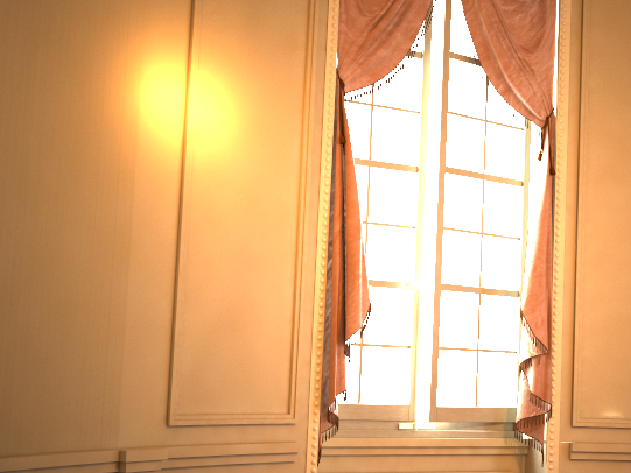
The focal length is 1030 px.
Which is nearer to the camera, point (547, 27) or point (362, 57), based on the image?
point (362, 57)

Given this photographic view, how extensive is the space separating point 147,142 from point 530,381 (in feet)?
7.74

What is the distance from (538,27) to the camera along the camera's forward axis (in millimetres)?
5570

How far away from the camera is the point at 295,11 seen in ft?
16.3

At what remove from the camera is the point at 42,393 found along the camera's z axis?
3.87m

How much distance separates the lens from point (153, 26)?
4390 millimetres

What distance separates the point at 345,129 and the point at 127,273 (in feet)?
4.49

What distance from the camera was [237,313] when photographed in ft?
15.2

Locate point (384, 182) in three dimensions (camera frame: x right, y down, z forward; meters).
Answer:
(0.36, -0.28, 5.41)

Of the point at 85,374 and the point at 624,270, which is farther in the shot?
the point at 624,270

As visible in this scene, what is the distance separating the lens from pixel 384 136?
5440 mm

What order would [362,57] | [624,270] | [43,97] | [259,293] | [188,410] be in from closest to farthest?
[43,97]
[188,410]
[259,293]
[362,57]
[624,270]

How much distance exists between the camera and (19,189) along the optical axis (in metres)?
3.80

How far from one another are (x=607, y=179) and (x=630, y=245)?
38 centimetres

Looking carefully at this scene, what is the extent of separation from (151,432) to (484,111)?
2554 millimetres

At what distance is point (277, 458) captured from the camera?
15.4ft

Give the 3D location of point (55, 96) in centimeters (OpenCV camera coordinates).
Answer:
(-95, -52, 397)

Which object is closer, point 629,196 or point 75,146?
point 75,146

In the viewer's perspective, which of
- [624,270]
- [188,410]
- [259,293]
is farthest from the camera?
[624,270]

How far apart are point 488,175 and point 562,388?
1.22m

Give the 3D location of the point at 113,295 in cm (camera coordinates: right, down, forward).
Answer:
(-79, 23, 417)

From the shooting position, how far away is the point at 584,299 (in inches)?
215

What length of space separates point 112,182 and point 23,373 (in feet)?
2.75
